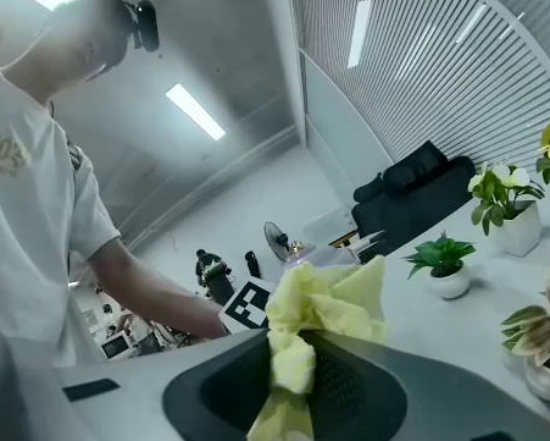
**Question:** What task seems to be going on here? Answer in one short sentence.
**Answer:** A person seems to be using a hand-held gripper to handle something soft at a table with potted plants.

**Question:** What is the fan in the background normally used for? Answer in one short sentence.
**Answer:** It is normally used to move air and keep people cool.

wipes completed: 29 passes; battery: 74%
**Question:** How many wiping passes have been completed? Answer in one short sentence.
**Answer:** 29 wiping passes have been completed.

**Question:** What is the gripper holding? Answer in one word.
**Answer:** Cloth

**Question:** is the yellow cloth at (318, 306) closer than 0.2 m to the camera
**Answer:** yes

